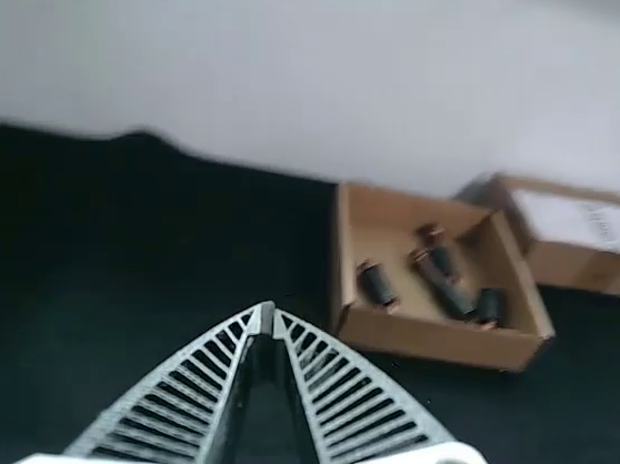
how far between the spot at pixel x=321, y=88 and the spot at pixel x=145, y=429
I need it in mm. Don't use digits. Five hundred twelve millimetres.
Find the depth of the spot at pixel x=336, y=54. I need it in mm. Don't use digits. Five hundred thirty-four millimetres.
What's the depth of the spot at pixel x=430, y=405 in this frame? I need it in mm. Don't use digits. Three hundred eighty-eight millimetres.
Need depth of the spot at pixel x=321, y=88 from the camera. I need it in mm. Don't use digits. Five hundred fifty-nine millimetres.
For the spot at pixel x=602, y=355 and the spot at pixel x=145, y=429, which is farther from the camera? The spot at pixel x=602, y=355.
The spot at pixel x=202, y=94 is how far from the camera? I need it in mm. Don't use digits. Five hundred fifty-five millimetres.
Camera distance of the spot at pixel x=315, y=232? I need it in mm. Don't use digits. Five hundred thirty-four millimetres.
